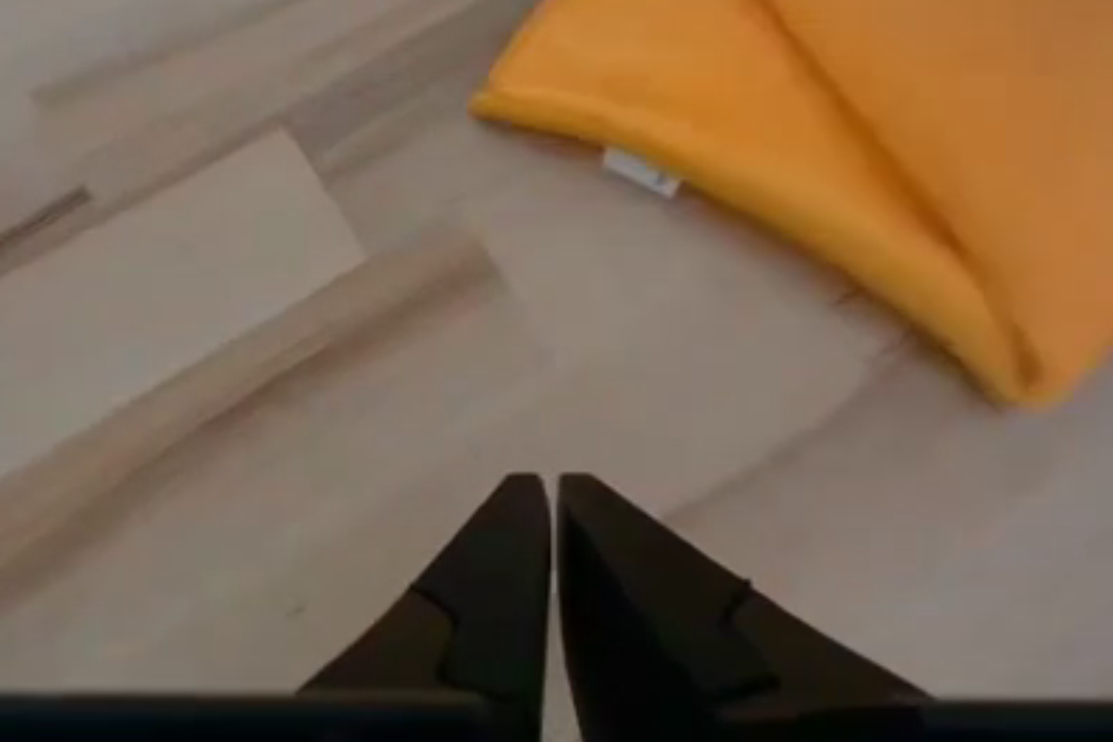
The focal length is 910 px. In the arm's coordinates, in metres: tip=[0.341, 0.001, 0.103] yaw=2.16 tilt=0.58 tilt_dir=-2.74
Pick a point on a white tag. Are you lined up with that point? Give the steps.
White tag: pixel (625, 164)
Going straight down, the gripper lands at: (460, 546)
Error right in the image ≈ 0.041 m
Error up in the image ≈ 0.097 m
Image right, in the arm's axes = (cos(yaw), sin(yaw)) = (cos(2.16), sin(2.16)) = (-0.556, 0.831)
Image up, in the arm's axes = (-sin(yaw), cos(yaw)) = (-0.831, -0.556)
Move = error right · image right + error up · image up = 0.041 · (-0.556, 0.831) + 0.097 · (-0.831, -0.556) = (-0.103, -0.020) m
Goal = tip + move = (0.341, 0.001) + (-0.103, -0.020) = (0.238, -0.019) m
Length of the move = √((-0.103)² + (-0.020)²) = 0.105 m
Lined up (within 0.02 m)? 0.105 ≥ 0.02, so no
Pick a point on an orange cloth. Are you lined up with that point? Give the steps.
Orange cloth: pixel (850, 29)
Going straight down, the gripper lands at: (460, 546)
Error right in the image ≈ 0.096 m
Error up in the image ≈ 0.128 m
Image right, in the arm's axes = (cos(yaw), sin(yaw)) = (cos(2.16), sin(2.16)) = (-0.556, 0.831)
Image up, in the arm's axes = (-sin(yaw), cos(yaw)) = (-0.831, -0.556)
Move = error right · image right + error up · image up = 0.096 · (-0.556, 0.831) + 0.128 · (-0.831, -0.556) = (-0.160, 0.009) m
Goal = tip + move = (0.341, 0.001) + (-0.160, 0.009) = (0.181, 0.010) m
Length of the move = √((-0.160)² + 0.009²) = 0.160 m
Lined up (within 0.02 m)? 0.160 ≥ 0.02, so no
